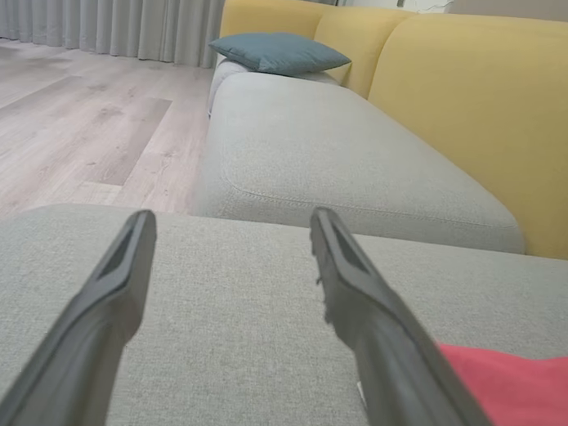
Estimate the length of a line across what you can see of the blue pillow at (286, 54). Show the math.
True size ≈ 54.5 cm
Edge pixels: (221, 54), (342, 54)
Size in the image = 342 - 221 = 121 px
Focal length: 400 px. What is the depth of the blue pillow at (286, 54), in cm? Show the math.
Distance = focal length × true size / size in the image = 400 × 54.5 / 121 = 180.2 cm
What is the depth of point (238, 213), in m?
0.644
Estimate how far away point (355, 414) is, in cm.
25.2
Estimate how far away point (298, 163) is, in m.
0.716
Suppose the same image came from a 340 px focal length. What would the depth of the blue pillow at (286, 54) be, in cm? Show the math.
Distance = focal length × true size / size in the image = 340 × 54.5 / 121 = 153.1 cm
